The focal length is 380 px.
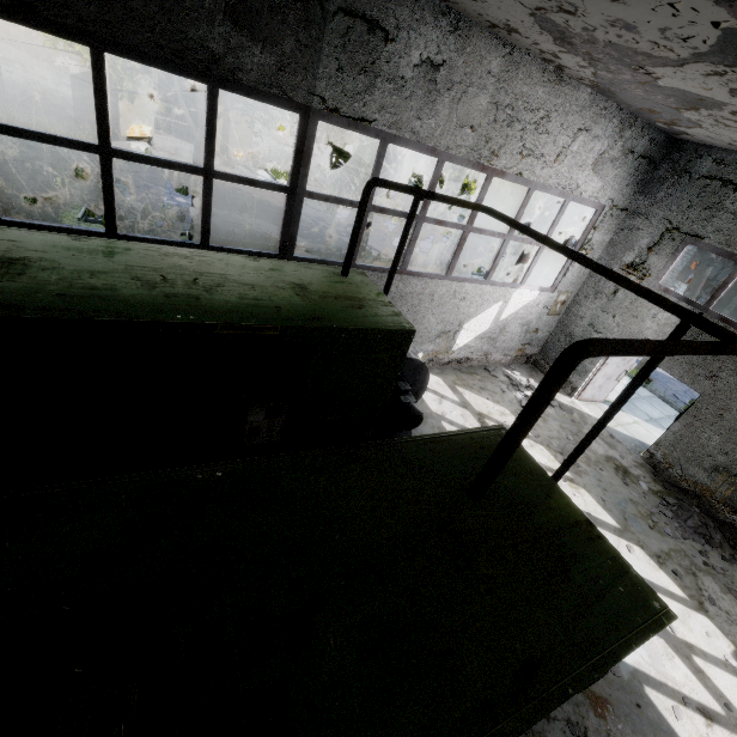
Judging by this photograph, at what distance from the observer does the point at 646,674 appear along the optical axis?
5467 mm

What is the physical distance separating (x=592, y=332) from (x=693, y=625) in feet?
23.9

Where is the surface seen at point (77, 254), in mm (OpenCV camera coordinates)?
(-3404, -1337, 4521)

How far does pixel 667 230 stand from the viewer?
31.2 feet

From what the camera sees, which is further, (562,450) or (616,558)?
(562,450)

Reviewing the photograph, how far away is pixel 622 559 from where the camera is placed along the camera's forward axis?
3.10 m

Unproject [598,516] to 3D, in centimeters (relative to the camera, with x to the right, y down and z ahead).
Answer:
(477, 306, 786)

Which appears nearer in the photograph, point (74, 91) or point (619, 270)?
point (619, 270)

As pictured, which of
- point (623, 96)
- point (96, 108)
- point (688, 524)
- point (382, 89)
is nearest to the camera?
point (96, 108)

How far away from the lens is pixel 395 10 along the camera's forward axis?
5.56 m

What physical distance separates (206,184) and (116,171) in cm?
1534

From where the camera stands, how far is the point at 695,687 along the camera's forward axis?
5513 mm

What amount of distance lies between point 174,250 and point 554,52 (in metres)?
6.71

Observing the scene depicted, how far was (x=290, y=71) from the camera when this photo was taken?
5.51 metres

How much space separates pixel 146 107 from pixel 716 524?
30.5 metres

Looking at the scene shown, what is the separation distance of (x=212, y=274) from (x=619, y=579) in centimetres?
537

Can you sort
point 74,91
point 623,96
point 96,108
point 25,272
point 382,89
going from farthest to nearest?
point 74,91 > point 623,96 > point 382,89 > point 96,108 > point 25,272

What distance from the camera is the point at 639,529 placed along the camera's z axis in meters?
7.89

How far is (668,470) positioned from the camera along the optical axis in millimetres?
9585

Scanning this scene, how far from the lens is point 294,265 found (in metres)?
6.16

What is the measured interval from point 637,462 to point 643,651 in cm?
540

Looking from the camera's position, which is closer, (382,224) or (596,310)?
(596,310)

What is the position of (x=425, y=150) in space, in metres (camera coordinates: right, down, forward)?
(1.05, -4.02, 7.05)
